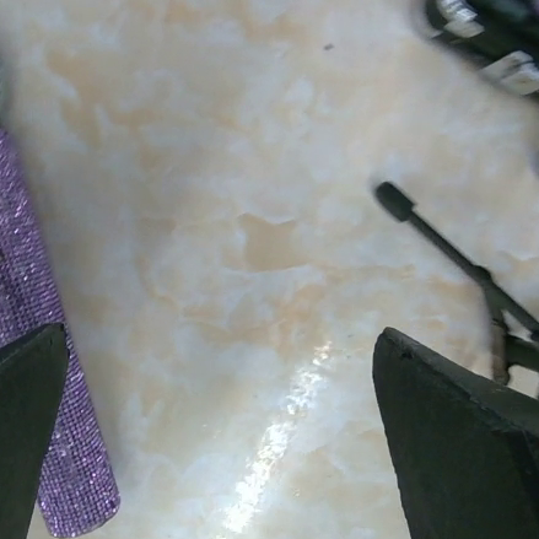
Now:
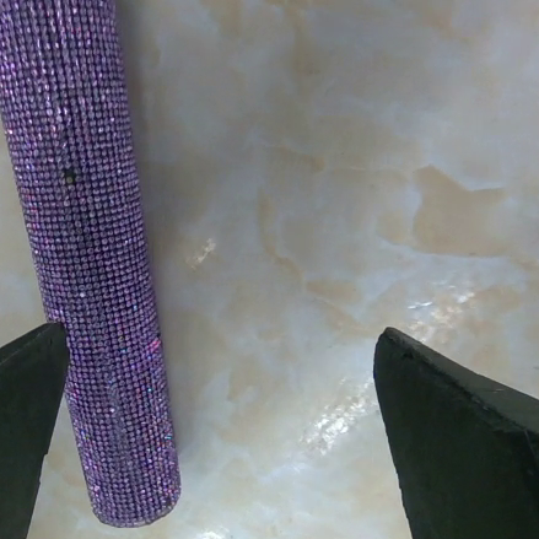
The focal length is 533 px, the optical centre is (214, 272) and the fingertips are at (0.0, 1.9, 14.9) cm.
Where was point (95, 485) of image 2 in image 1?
[48, 508]
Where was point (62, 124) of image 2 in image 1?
out of view
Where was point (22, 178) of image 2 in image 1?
out of view
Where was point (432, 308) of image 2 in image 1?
[272, 309]
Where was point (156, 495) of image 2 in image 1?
[101, 501]
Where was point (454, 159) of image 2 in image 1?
[260, 206]
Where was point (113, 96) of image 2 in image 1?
[23, 196]
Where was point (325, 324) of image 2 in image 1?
[202, 338]
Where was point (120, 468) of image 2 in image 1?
[68, 484]
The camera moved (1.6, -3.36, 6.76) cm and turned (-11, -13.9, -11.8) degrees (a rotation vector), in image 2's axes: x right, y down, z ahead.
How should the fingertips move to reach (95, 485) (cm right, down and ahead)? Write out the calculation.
Match in image 1: (48, 508)
Lens distortion: small
With the camera's turn undone = (48, 508) rotated by (11, 13.9, 11.8) degrees = (157, 364)
Parallax in y = 364 - 485 = -121 px
Pixels from centre = 364 - 272 = 92 px
Depth = (focal length * move down - pixels from centre * move ahead) / parallax = (533 * (-3.36) - 92 * 6.76) / (-121) = (-1790.88 - 621.92) / (-121) = -2412.8 / (-121) = 19.9 cm
Right of the camera = (x - centre x) * depth / focal length = (95 - 214) * 19.9 / 533 = -4.4 cm
Down from the camera = (y - centre y) * depth / focal length = (485 - 272) * 19.9 / 533 = 8.0 cm
From the fingertips = (right, down, depth) - fingertips = (-4.4, 8.0, 19.9) - (0.0, 1.9, 14.9) = (-4.4, 6.1, 5.0) cm
Between the fingers? no
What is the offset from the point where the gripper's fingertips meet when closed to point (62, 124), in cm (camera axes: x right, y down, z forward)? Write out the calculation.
Match in image 1: out of view, so can't triangulate
Estimated depth ~ 15.6 cm
Right of the camera = (x - centre x) * depth / focal length = (62 - 214) * 15.6 / 533 = -4.4 cm
Down from the camera = (y - centre y) * depth / focal length = (124 - 272) * 15.6 / 533 = -4.3 cm
From the fingertips = (right, down, depth) - fingertips = (-4.4, -4.3, 15.6) - (0.0, 1.9, 14.9) = (-4.4, -6.2, 0.7) cm
Between the fingers? no
